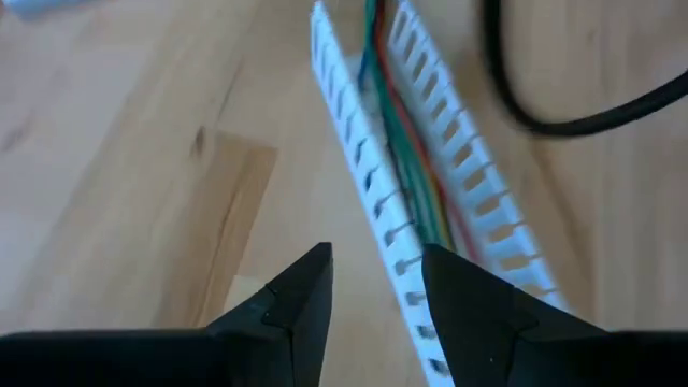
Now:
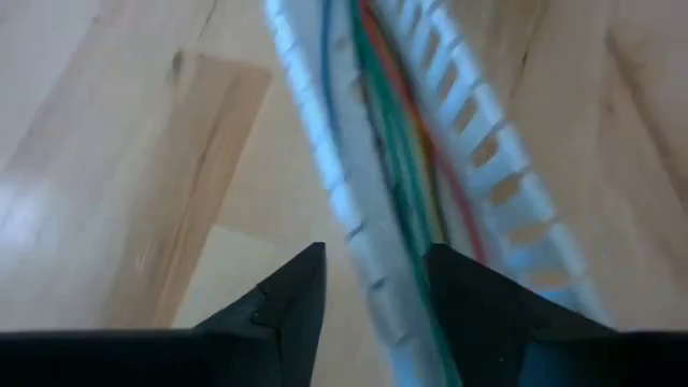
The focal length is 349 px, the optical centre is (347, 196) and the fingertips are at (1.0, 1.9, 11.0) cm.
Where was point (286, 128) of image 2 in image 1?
[291, 196]
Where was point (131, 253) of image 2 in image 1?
[168, 300]
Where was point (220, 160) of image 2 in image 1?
[239, 222]
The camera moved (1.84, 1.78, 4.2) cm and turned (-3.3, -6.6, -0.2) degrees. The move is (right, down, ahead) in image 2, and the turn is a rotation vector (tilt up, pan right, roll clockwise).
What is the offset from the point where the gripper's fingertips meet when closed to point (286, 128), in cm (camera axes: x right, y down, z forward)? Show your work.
Same point in image 1: (291, 196)
Lens distortion: small
With the camera's turn undone = (291, 196) rotated by (3.3, 6.6, 0.2) degrees = (332, 176)
Parallax in y = 176 - 128 = 48 px
Pixels from centre = 176 - 196 = -20 px
Depth = (focal length × move down - pixels from centre × move ahead) / parallax = (349 × 1.78 - (-20) × 4.2) / 48 = (621.22 - (-84)) / 48 = 705.22 / 48 = 14.7 cm
Right of the camera = (x - centre x) × depth / focal length = (286 - 347) × 14.7 / 349 = -2.6 cm
Down from the camera = (y - centre y) × depth / focal length = (128 - 196) × 14.7 / 349 = -2.9 cm
From the fingertips = (right, down, depth) - fingertips = (-2.6, -2.9, 14.7) - (1.0, 1.9, 11.0) = (-3.6, -4.8, 3.7) cm
Would closing now pinch that exact spot? no
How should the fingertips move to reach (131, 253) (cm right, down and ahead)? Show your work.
Same point in image 1: (168, 300)
Lens distortion: small
With the camera's turn undone = (168, 300) rotated by (3.3, 6.6, 0.2) degrees = (218, 273)
Parallax in x = 218 - 131 = 87 px
Pixels from centre = 218 - 347 = -129 px
Depth = (focal length × move right - pixels from centre × move ahead) / parallax = (349 × 1.84 - (-129) × 4.2) / 87 = (642.16 - (-541.8)) / 87 = 1183.96 / 87 = 13.6 cm
Right of the camera = (x - centre x) × depth / focal length = (131 - 347) × 13.6 / 349 = -8.4 cm
Down from the camera = (y - centre y) × depth / focal length = (253 - 196) × 13.6 / 349 = 2.2 cm
From the fingertips = (right, down, depth) - fingertips = (-8.4, 2.2, 13.6) - (1.0, 1.9, 11.0) = (-9.4, 0.3, 2.6) cm
Would closing now pinch that exact spot? no
